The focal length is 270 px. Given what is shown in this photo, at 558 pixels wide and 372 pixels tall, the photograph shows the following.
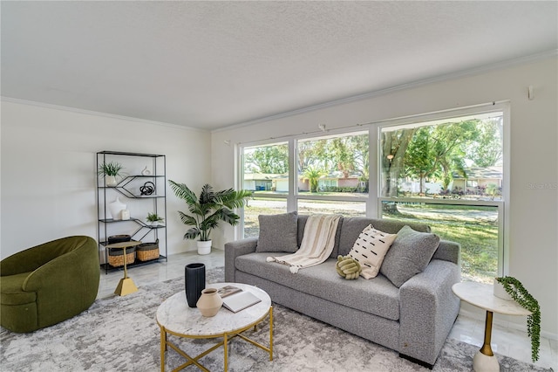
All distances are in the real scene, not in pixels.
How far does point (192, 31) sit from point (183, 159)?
3.53 m

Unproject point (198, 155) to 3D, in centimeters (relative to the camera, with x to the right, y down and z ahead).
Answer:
(-161, -60, 545)

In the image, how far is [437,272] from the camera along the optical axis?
2178 mm

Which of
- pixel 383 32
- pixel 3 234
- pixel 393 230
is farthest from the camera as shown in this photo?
pixel 3 234

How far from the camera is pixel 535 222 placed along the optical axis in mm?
2346

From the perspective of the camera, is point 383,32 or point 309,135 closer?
point 383,32

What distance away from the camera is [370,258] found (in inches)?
98.4

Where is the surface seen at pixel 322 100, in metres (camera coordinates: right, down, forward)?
(0.57, -1.13, 3.63)

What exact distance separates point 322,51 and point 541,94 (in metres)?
1.91

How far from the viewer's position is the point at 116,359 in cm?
197

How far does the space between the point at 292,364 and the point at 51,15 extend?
9.26 ft

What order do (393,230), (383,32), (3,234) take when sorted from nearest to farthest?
(383,32)
(393,230)
(3,234)

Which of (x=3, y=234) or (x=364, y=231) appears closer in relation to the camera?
(x=364, y=231)

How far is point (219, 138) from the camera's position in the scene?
216 inches

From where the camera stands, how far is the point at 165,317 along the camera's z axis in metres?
1.79

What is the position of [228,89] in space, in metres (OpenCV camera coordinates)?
(-0.58, -1.11, 3.16)

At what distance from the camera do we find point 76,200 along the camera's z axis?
4.00m

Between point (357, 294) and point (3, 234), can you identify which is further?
point (3, 234)

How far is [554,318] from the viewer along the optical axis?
228cm

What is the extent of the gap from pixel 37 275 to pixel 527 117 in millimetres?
4457

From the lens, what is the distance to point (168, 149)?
500 centimetres

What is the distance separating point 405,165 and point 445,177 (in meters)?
0.43

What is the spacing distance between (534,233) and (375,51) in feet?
6.80
